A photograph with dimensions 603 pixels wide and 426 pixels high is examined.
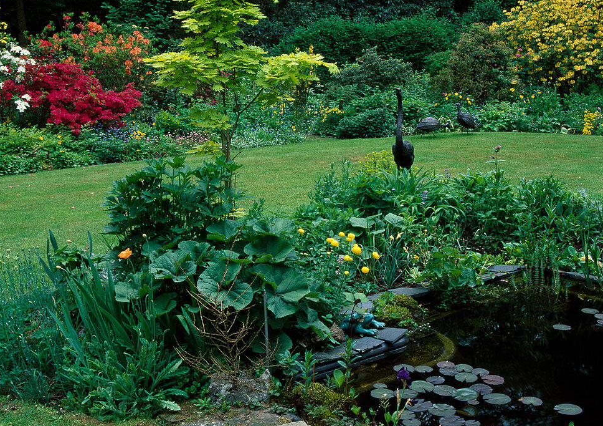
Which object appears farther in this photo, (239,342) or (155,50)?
(155,50)

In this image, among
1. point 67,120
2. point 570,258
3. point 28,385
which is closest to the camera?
point 28,385

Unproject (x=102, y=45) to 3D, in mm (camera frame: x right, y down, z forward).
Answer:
(-5106, -4301, 13568)

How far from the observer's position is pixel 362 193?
4.89 meters

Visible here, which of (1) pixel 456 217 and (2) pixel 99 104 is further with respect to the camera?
(2) pixel 99 104

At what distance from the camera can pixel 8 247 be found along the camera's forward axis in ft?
16.8

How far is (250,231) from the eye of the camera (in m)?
2.96

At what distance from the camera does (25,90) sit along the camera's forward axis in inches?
438

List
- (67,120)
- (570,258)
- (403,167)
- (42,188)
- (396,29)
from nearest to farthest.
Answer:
1. (570,258)
2. (403,167)
3. (42,188)
4. (67,120)
5. (396,29)

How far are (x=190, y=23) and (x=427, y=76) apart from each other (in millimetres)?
10727

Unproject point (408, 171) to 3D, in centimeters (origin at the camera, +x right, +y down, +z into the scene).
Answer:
(105, -40, 514)

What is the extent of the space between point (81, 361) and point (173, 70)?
8.96 feet

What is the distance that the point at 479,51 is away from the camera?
12.0 meters

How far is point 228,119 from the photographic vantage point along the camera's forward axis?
480cm

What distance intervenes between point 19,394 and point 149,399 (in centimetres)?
67

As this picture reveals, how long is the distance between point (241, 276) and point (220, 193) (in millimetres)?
593

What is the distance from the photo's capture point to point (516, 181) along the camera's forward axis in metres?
6.69

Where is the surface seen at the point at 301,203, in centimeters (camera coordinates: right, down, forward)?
(0, -12, 625)

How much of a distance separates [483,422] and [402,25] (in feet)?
56.2

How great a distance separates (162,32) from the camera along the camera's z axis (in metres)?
18.9

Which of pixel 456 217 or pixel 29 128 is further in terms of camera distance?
pixel 29 128

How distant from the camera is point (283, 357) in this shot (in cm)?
272

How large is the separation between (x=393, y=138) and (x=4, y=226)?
24.5ft
